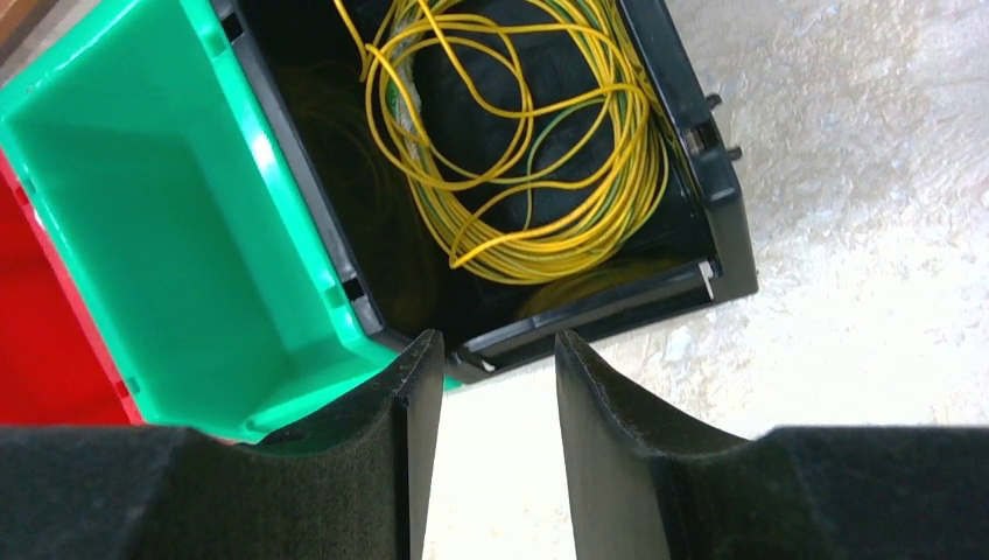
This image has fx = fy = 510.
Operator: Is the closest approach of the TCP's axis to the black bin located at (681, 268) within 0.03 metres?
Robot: no
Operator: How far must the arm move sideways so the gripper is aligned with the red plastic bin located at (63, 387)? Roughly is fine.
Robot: left 0.28 metres
